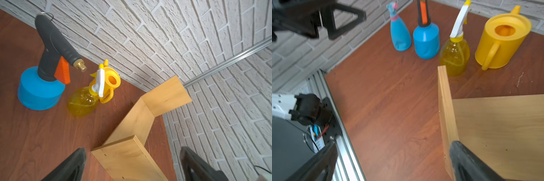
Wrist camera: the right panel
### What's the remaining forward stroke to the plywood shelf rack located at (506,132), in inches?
approximately 4.7 inches

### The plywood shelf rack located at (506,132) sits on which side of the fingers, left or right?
right

